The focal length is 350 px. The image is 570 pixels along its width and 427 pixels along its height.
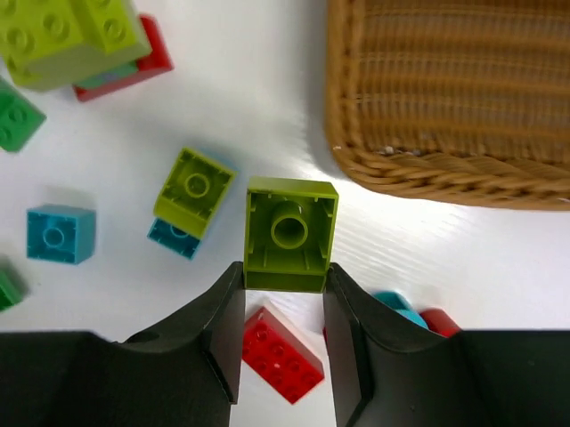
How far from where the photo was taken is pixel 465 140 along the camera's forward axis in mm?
224

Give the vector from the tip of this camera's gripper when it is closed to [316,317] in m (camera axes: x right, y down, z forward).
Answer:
(0.021, 0.050, 0.103)

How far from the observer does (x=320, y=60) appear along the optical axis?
21.9 centimetres

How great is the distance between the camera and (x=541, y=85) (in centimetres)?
21.8

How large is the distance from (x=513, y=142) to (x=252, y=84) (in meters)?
0.17

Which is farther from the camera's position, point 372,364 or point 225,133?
point 225,133

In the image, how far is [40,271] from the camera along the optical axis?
9.43 inches

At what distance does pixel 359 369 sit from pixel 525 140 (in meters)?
0.22

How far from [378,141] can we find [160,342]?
18.6 centimetres

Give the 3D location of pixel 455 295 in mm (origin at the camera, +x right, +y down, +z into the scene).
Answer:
(119, 56, 252)

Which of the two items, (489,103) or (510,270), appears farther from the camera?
(510,270)

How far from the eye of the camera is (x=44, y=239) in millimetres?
216

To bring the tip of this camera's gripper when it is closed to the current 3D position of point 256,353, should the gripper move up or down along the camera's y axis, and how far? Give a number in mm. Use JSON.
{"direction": "down", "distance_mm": 70}

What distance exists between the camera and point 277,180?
143mm

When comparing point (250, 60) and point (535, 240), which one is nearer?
point (250, 60)

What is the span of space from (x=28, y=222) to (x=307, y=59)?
199mm

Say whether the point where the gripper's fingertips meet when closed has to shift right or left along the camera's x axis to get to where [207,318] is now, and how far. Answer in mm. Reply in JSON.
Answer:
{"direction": "left", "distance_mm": 18}

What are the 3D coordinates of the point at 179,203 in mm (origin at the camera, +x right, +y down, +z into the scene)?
(-63, -8, 197)

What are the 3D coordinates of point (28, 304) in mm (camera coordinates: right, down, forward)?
(-185, 61, 244)

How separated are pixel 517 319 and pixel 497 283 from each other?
3.5cm

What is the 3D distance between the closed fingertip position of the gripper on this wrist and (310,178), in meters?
0.10

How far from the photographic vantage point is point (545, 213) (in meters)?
0.24

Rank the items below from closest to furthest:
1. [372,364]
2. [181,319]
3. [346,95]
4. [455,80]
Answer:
[372,364]
[181,319]
[346,95]
[455,80]

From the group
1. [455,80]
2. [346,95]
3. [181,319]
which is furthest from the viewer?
[455,80]

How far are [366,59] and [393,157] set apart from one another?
6.2cm

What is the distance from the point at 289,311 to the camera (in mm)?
250

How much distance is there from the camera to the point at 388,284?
0.816 ft
